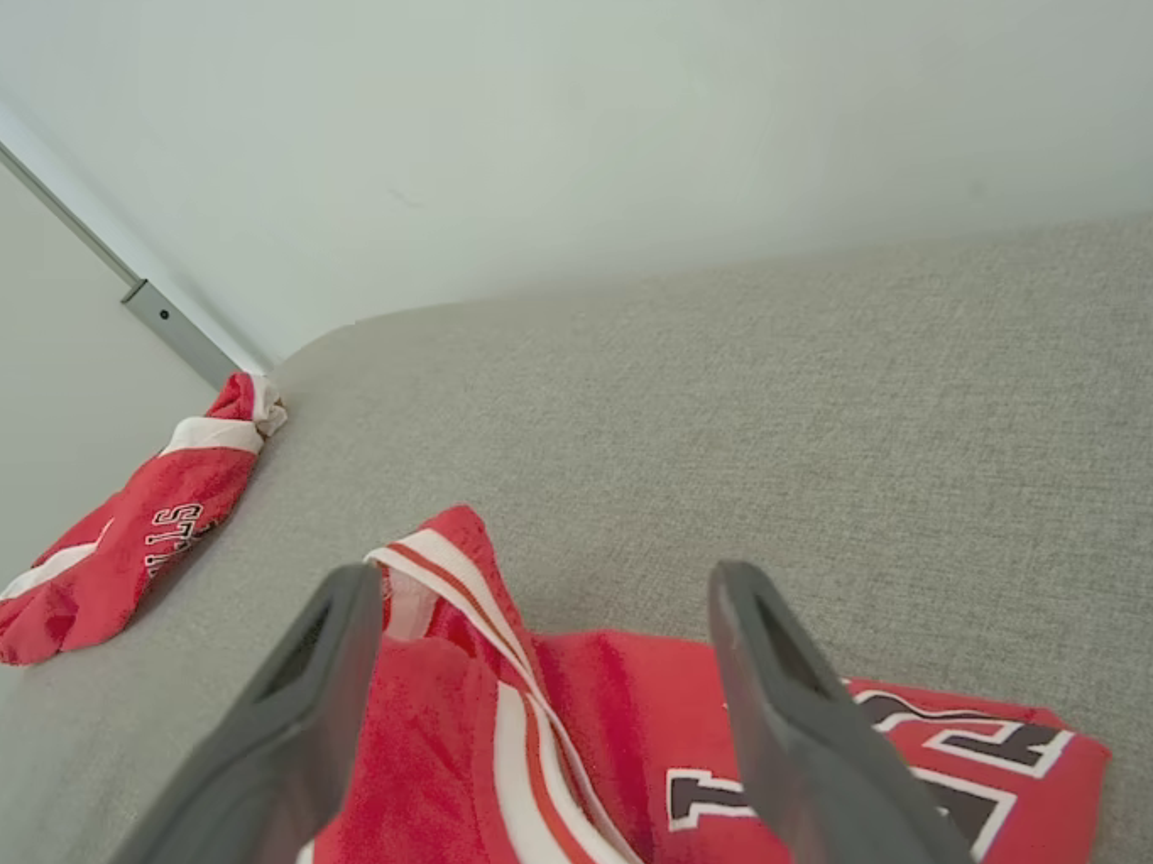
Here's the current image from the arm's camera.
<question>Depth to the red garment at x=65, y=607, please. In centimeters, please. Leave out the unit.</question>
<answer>47.8</answer>
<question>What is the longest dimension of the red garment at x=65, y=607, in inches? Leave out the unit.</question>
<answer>9.4</answer>
